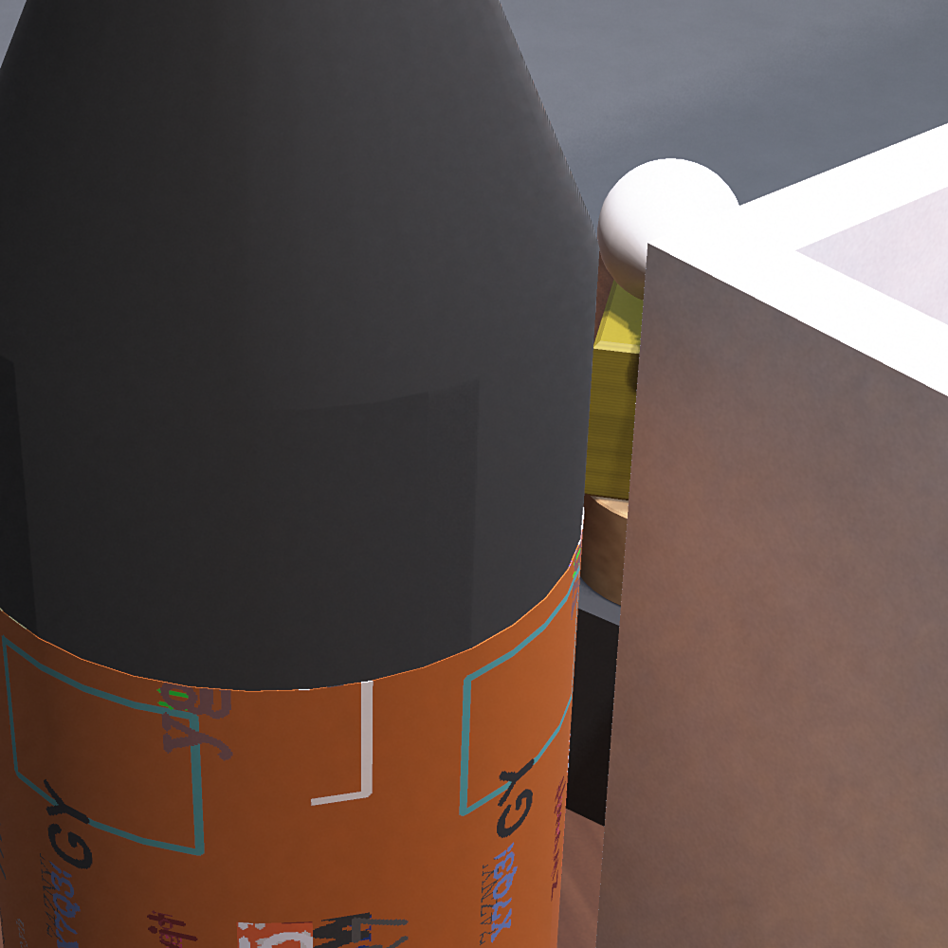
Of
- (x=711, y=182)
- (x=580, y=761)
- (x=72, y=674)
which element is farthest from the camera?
(x=580, y=761)

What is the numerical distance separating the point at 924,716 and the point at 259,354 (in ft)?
0.35

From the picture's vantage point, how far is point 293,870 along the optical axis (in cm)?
27.8

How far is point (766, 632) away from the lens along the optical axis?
1.057ft

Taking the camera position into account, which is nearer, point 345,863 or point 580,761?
point 345,863

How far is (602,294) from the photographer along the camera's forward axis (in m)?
0.66

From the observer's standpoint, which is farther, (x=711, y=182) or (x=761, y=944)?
(x=711, y=182)

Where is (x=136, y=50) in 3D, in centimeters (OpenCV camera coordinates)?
(-3.4, -4.2, 24.1)

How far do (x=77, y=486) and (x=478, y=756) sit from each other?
0.06 m

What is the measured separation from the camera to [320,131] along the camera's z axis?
0.24m

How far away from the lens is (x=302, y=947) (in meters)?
0.28

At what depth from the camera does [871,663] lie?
308mm

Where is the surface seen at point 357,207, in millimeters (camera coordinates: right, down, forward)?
(-12, -27, 244)

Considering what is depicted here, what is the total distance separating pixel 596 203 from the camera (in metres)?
2.28

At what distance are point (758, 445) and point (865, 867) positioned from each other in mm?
60

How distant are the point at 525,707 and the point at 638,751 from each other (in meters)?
0.07

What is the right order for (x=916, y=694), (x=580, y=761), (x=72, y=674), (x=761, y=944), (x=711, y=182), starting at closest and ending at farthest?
(x=72, y=674), (x=916, y=694), (x=761, y=944), (x=711, y=182), (x=580, y=761)

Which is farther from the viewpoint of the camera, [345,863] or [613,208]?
[613,208]

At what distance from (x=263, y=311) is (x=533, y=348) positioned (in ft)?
0.10

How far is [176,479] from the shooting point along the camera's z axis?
0.25m

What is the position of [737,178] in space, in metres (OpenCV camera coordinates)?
(0.255, -0.286, 2.334)

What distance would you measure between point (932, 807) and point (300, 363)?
0.11 metres

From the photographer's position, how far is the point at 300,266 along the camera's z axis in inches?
9.56
